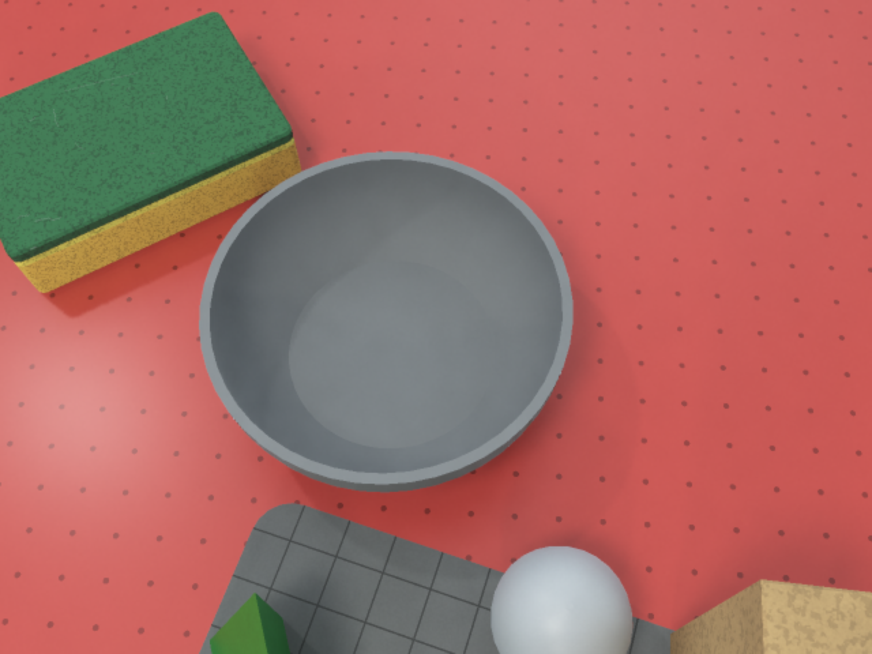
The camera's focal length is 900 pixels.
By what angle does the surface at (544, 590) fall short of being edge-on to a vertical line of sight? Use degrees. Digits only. 67
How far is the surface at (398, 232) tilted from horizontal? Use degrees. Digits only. 45
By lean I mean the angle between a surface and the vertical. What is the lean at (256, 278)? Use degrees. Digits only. 30
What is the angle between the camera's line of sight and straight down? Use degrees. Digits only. 26
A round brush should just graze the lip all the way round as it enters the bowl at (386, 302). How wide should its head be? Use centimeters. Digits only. 12
